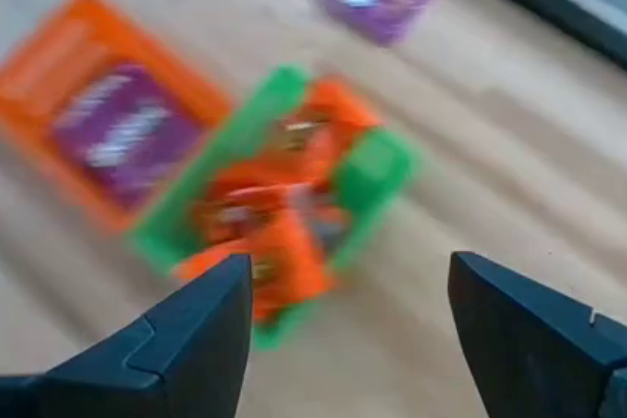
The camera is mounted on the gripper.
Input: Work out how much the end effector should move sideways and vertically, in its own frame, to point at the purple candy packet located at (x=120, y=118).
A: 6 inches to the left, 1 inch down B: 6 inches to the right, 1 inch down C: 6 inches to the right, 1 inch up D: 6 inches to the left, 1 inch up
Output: A
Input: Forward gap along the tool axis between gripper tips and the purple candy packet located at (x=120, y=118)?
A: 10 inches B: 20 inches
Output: A
